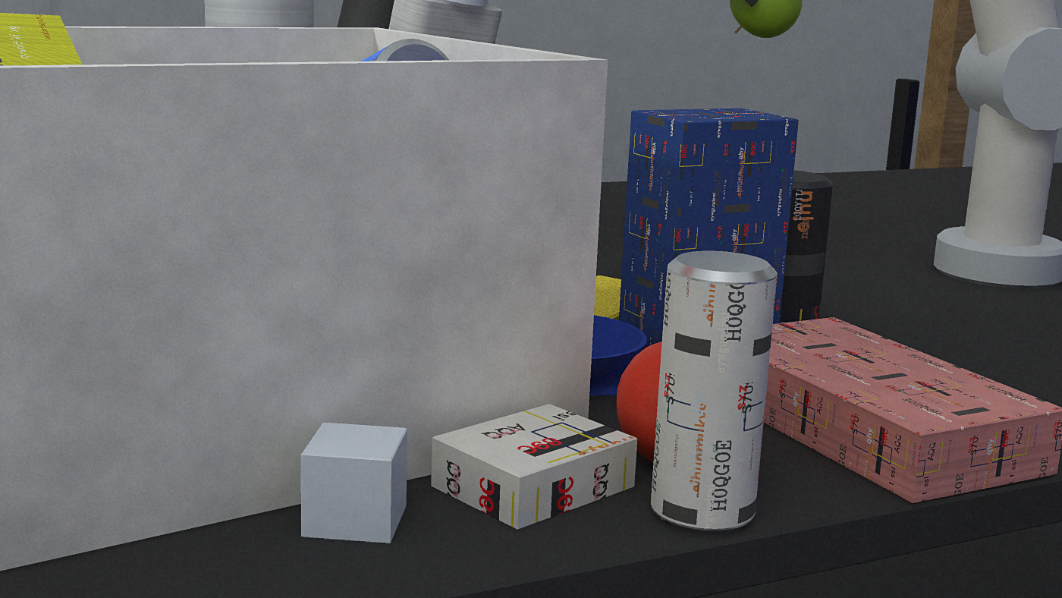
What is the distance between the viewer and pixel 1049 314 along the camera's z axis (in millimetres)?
1078

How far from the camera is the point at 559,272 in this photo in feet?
2.325

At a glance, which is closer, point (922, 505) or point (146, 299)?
point (146, 299)

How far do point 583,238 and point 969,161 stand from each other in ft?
11.534

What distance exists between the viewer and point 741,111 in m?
0.898

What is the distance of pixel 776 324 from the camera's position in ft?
2.829

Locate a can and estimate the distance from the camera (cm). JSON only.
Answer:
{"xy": [712, 390], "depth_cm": 61.1}

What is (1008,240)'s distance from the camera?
1175mm

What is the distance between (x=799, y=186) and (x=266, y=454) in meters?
0.470

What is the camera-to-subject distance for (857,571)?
2.088m

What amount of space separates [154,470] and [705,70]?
12.169 feet

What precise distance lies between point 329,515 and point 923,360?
1.294ft

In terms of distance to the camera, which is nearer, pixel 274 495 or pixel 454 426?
pixel 274 495

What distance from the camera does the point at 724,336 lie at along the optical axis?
60.4cm

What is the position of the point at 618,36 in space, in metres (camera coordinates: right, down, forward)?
(0.288, -0.862, 4.202)

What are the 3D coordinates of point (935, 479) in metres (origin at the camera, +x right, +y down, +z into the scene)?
(0.216, 0.097, 0.682)

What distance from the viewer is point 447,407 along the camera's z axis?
0.687 meters

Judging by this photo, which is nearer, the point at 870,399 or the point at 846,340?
the point at 870,399
